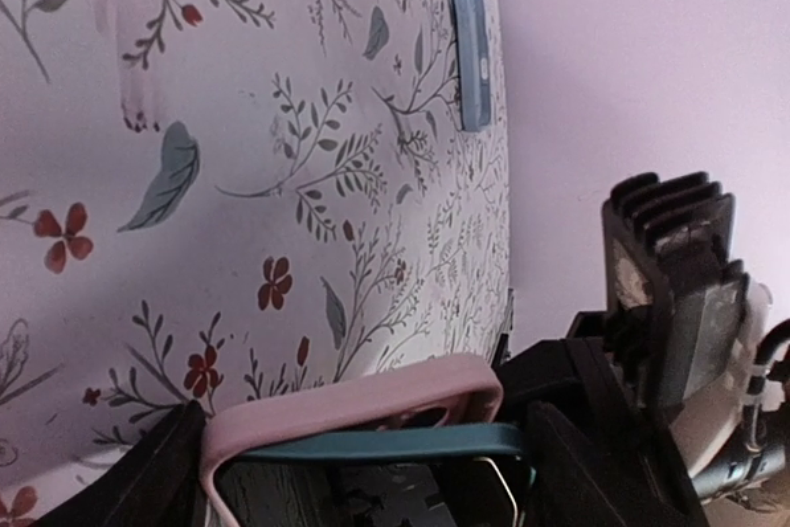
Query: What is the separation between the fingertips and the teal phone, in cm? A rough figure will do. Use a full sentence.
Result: Measured from the fingertips, the teal phone is 2 cm away.
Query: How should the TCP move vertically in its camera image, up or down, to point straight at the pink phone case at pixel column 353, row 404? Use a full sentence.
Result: In the wrist camera frame, the gripper points at the pink phone case by going up.
